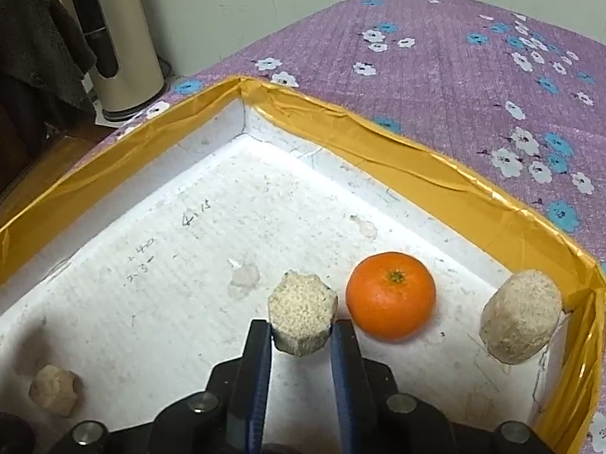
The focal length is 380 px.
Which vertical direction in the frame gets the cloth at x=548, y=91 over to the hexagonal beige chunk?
down
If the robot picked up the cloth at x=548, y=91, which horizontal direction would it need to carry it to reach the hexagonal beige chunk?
left
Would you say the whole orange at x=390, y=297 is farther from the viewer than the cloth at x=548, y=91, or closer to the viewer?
closer
